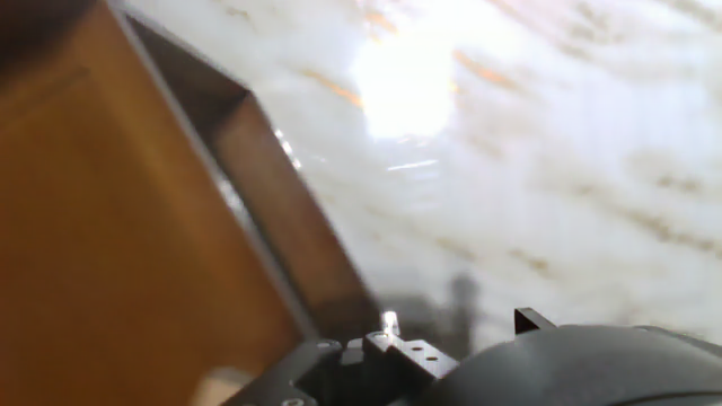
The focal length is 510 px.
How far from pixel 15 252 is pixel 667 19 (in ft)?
1.751

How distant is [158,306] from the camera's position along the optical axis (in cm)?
21.8

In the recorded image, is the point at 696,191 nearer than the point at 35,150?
No

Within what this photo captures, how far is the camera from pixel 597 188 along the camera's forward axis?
19.01 inches

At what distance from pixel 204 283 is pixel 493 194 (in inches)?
12.98

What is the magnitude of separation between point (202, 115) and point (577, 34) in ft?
1.158

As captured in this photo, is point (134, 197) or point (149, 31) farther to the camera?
point (149, 31)

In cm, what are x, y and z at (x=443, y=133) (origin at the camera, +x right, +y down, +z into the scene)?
(7.2, -6.8, 48.2)

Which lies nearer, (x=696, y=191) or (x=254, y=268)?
(x=254, y=268)

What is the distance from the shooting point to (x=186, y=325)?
218 mm

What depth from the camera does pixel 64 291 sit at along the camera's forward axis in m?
0.219

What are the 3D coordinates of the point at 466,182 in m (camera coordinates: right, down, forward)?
(0.093, -0.022, 0.484)

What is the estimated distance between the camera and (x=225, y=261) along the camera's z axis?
0.216 m

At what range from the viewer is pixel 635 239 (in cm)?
48.5

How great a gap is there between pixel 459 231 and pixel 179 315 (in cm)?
31.7

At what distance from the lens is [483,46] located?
0.477 m

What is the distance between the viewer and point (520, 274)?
48.8cm

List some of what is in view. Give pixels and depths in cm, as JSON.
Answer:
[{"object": "shelf board", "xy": [113, 226], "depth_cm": 21.8}]
